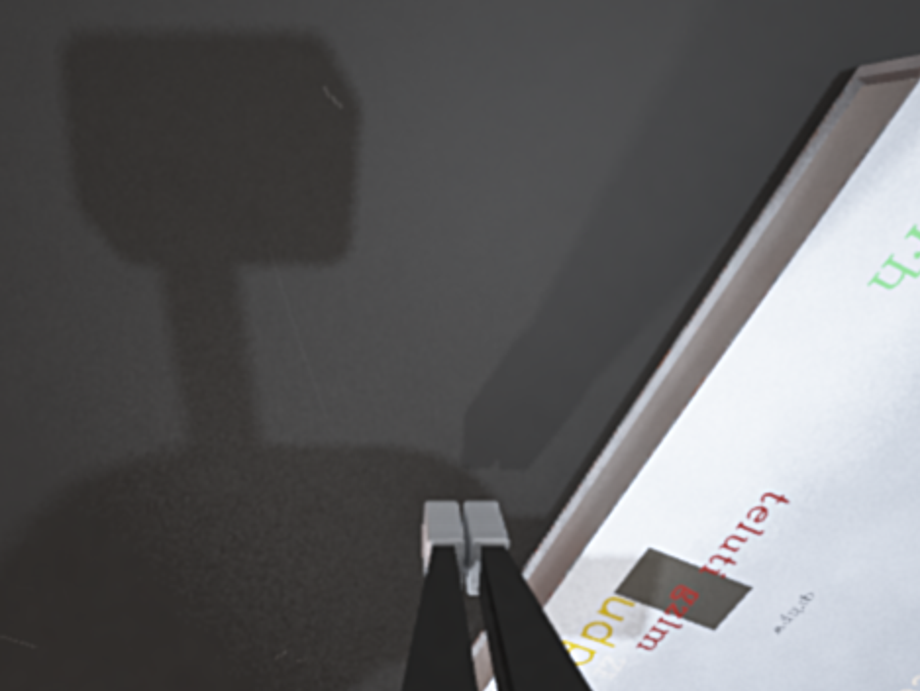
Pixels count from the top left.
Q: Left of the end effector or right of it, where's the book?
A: right
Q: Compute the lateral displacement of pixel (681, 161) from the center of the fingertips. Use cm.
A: right by 4.0
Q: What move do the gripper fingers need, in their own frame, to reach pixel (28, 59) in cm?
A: left by 8.0, then up by 9.3, then forward by 1.4
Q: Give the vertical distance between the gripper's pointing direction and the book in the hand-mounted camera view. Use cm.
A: up by 1.3
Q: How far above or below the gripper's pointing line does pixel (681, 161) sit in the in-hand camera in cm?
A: up by 7.6
